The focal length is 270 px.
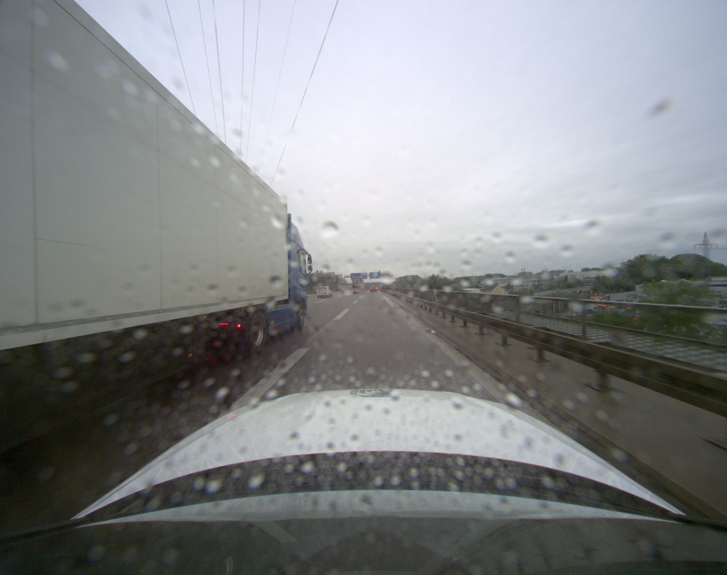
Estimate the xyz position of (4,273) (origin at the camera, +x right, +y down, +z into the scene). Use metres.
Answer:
(-2.49, -0.08, 1.86)

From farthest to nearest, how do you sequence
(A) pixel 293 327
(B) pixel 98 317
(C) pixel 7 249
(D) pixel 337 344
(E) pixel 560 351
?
(A) pixel 293 327 → (D) pixel 337 344 → (E) pixel 560 351 → (B) pixel 98 317 → (C) pixel 7 249

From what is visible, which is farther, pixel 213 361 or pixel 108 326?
pixel 213 361

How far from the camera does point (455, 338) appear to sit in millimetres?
7315

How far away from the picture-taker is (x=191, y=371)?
12.0 ft

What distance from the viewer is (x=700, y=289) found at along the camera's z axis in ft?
81.3

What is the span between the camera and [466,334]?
768cm

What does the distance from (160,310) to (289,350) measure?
147 inches

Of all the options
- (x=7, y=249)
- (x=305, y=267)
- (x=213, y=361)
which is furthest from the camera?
(x=305, y=267)

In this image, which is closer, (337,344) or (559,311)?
(559,311)

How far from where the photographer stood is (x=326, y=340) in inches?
311

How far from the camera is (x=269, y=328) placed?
681 cm

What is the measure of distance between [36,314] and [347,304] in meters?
21.2

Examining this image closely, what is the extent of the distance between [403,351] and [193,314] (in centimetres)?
429

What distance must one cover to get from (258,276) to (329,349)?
7.85 ft

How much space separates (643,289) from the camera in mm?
27255

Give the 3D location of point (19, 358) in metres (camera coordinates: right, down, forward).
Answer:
(-2.45, 0.50, 1.91)

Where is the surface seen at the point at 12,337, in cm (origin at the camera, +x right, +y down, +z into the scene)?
(-252, 36, 192)

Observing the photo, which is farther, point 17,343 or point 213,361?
point 213,361

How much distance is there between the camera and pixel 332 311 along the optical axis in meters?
17.0

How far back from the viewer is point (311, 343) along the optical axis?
7478 mm

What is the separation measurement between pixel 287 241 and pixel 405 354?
5.15 meters

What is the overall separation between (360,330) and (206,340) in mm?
6107
